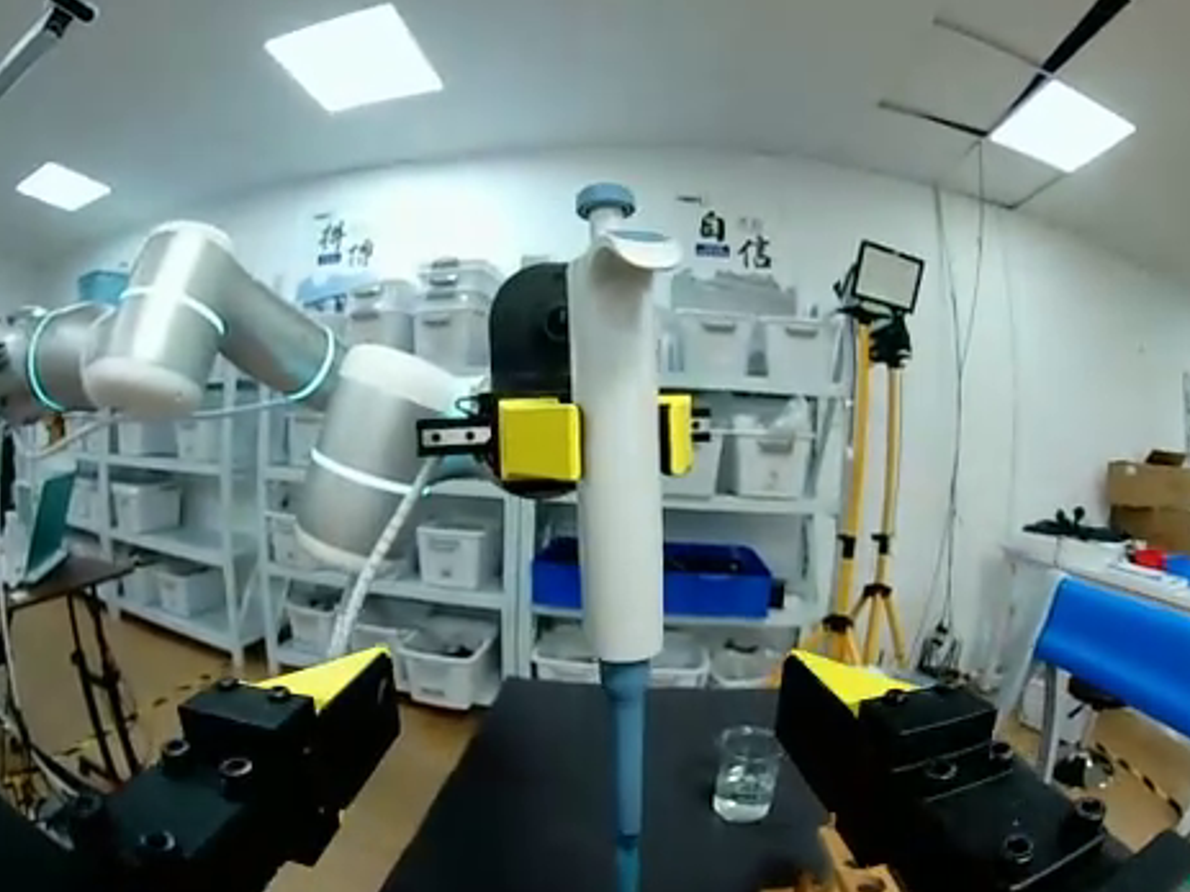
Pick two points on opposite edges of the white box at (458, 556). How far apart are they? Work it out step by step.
Physical span: about 26.9 cm
Endpoints: (458, 517), (458, 587)
Apparent span = 587 - 517 = 70 px
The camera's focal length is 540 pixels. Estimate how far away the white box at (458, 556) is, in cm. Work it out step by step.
Depth = focal length * physical span / apparent span = 540 * 26.9 / 70 = 207.5 cm
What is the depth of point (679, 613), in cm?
181.1
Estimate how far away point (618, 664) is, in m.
0.155
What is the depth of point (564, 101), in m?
2.030
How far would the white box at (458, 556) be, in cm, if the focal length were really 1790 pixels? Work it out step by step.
Depth = focal length * physical span / apparent span = 1790 * 26.9 / 70 = 687.9 cm
